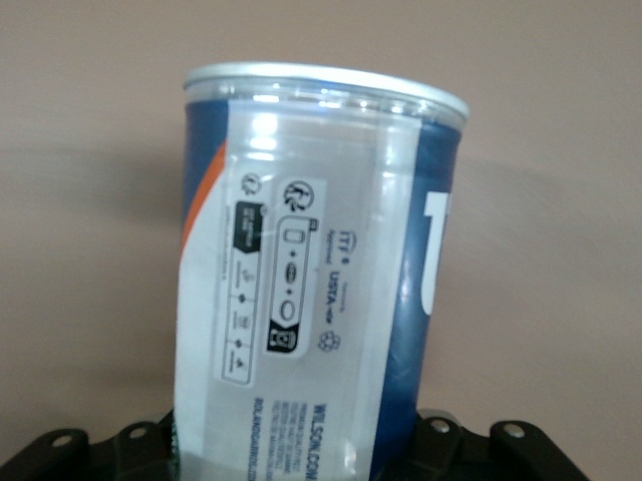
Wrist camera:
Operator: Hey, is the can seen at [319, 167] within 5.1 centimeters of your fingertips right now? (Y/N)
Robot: N
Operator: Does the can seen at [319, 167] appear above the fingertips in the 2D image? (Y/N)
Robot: Y
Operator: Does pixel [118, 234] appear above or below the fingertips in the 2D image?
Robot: above
